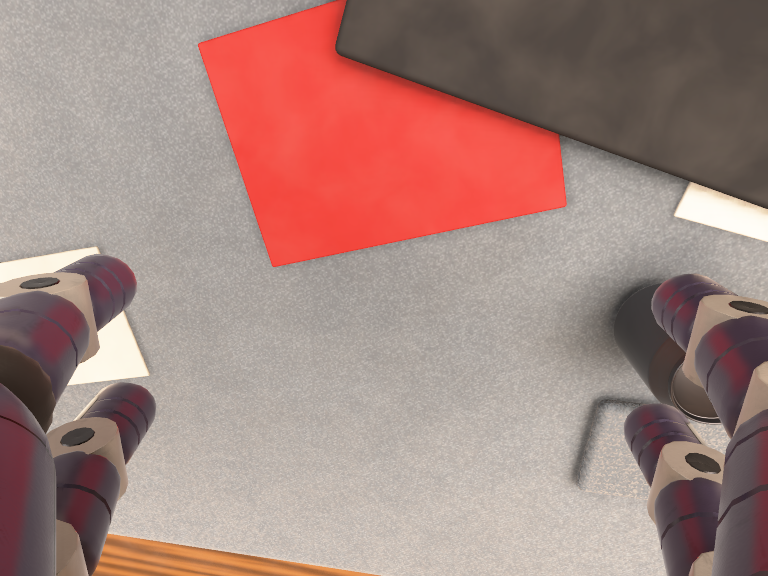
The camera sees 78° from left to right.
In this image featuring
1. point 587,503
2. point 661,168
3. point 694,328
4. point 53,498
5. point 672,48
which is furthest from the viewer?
point 587,503

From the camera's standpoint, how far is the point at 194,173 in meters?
0.346

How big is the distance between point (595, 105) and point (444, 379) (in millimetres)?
226

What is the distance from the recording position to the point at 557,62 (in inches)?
10.99

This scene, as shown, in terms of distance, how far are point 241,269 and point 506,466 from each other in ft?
0.922

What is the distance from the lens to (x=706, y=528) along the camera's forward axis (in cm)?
13.9

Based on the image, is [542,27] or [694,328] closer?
[694,328]

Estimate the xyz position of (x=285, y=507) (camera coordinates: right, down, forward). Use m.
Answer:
(-0.096, 0.213, 0.457)

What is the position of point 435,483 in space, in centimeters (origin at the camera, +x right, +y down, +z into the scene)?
(4.7, 17.7, 42.6)

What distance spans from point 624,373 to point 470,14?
28.1 centimetres

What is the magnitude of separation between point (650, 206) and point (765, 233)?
7.7cm

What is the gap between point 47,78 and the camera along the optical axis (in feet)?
1.091

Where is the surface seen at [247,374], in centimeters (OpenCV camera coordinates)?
(-11.8, 7.5, 40.5)

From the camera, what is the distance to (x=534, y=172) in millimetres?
317

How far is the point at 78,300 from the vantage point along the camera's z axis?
152 millimetres

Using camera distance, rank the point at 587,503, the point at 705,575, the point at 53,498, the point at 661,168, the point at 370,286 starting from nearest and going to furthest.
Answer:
the point at 53,498, the point at 705,575, the point at 661,168, the point at 370,286, the point at 587,503

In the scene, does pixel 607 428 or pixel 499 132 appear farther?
pixel 607 428

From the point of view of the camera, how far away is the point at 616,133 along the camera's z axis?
29.1cm

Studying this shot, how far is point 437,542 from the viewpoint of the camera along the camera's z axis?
45.2cm

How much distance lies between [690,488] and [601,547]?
34.2 centimetres

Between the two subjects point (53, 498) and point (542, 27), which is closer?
point (53, 498)

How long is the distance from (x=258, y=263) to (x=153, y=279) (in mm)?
91

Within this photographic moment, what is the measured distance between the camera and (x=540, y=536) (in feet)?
1.430
